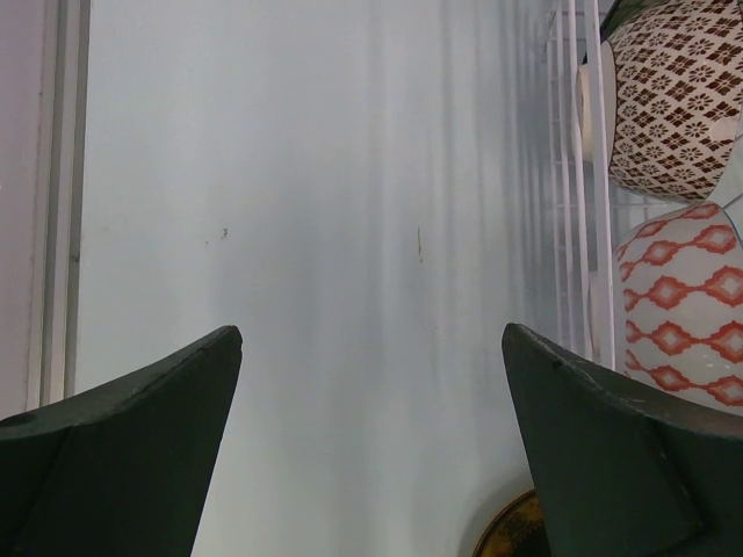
Query: How long is a straight line from the fingertips to the plate at pixel <514, 534>?
A) 0.238 metres B) 0.403 metres C) 0.682 metres D) 1.154 metres
Result: A
